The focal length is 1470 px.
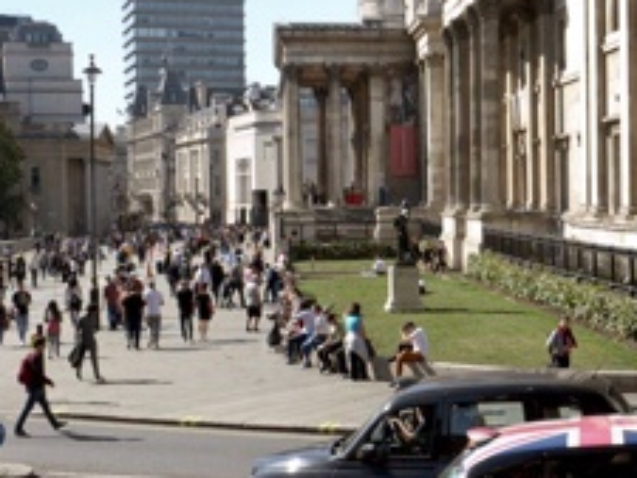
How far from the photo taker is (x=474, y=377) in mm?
13929

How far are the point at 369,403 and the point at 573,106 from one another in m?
28.9

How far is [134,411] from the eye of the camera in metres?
25.9

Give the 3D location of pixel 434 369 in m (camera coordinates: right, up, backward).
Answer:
(2.07, -2.31, -26.17)

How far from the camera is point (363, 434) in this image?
543 inches

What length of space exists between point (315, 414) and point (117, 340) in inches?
681

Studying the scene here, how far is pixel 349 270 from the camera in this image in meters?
62.5

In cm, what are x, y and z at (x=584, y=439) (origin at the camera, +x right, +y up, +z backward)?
(183, -138, -1004)

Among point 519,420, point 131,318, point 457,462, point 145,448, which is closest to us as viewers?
point 457,462

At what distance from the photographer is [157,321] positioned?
3738cm

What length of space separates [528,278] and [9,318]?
50.3 feet

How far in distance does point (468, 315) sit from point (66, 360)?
1022 cm

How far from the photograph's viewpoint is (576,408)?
13368 millimetres

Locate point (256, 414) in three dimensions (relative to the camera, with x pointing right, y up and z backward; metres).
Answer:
(-1.00, -2.87, -24.43)

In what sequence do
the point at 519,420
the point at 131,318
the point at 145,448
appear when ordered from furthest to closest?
the point at 131,318
the point at 145,448
the point at 519,420

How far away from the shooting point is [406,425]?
13.6 meters

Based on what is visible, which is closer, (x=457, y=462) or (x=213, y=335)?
(x=457, y=462)

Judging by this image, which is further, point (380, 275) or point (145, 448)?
point (380, 275)

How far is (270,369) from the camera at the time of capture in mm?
31278

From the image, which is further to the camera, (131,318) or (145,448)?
(131,318)

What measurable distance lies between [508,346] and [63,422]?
976 cm

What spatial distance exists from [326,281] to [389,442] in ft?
138

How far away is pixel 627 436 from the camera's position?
10024mm
